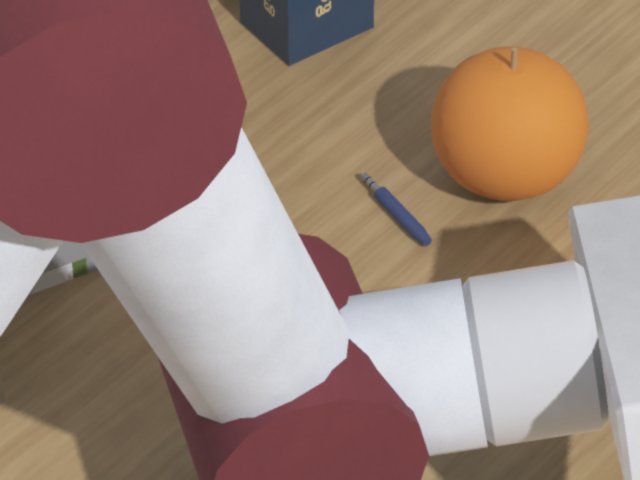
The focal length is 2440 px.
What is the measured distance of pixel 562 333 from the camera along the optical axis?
86.3 centimetres

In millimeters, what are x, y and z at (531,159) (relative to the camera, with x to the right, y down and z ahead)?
(89, -34, 1030)

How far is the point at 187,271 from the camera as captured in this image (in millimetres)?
759

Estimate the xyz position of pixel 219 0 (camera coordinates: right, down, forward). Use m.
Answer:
(-0.048, -0.115, 1.172)

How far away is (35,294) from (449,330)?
230mm

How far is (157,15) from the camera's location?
0.647m

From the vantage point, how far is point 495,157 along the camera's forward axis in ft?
3.378

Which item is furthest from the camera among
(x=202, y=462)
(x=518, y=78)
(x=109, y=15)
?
(x=518, y=78)

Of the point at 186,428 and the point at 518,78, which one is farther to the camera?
the point at 518,78

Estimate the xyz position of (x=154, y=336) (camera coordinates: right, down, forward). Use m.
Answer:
(-0.055, 0.032, 0.806)

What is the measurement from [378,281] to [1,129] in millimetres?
394

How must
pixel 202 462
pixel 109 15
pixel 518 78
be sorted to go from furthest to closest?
pixel 518 78, pixel 202 462, pixel 109 15

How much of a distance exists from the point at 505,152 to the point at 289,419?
228 mm

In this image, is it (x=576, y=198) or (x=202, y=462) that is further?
(x=576, y=198)

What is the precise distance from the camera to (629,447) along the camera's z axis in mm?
824

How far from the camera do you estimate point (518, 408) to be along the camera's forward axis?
0.868m

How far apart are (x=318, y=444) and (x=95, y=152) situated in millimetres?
215

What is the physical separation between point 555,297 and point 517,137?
0.169 meters

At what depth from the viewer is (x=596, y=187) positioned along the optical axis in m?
1.075

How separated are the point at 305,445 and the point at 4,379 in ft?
0.610

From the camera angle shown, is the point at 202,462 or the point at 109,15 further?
the point at 202,462

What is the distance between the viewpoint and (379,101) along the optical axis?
1117 millimetres

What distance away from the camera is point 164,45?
2.145 ft
